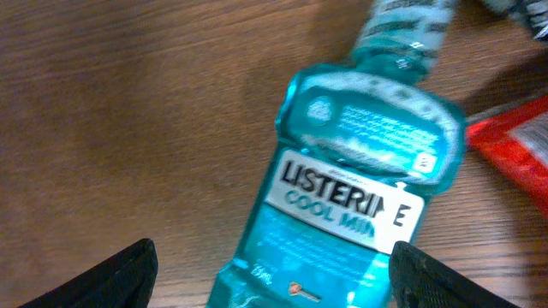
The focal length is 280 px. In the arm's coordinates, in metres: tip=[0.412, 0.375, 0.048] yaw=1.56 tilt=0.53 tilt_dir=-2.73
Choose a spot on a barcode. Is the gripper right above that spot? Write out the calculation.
Barcode: at (529, 133)
Where the gripper would land: (282, 240)
Offset right in the picture ~ 0.093 m
Offset up in the picture ~ 0.043 m
Picture right, in the arm's axes = (cos(yaw), sin(yaw)) = (cos(1.56), sin(1.56)) = (0.011, 1.000)
Picture up, in the arm's axes = (-sin(yaw), cos(yaw)) = (-1.000, 0.011)
Move = offset right * picture right + offset up * picture up = 0.093 * (0.011, 1.000) + 0.043 * (-1.000, 0.011) = (-0.042, 0.093) m
Goal = tip + move = (0.412, 0.375) + (-0.042, 0.093) = (0.370, 0.468) m
Distance to move = sqrt((-0.042)**2 + 0.093**2) = 0.102 m
Lined up (within 0.02 m)? 0.102 >= 0.02, so no
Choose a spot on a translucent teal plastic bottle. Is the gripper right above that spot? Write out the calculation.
Translucent teal plastic bottle: at (370, 150)
Where the gripper would land: (282, 240)
Offset right in the picture ~ 0.034 m
Offset up in the picture ~ 0.036 m
Picture right, in the arm's axes = (cos(yaw), sin(yaw)) = (cos(1.56), sin(1.56)) = (0.011, 1.000)
Picture up, in the arm's axes = (-sin(yaw), cos(yaw)) = (-1.000, 0.011)
Move = offset right * picture right + offset up * picture up = 0.034 * (0.011, 1.000) + 0.036 * (-1.000, 0.011) = (-0.036, 0.034) m
Goal = tip + move = (0.412, 0.375) + (-0.036, 0.034) = (0.376, 0.409) m
Distance to move = sqrt((-0.036)**2 + 0.034**2) = 0.050 m
Lined up (within 0.02 m)? 0.050 >= 0.02, so no
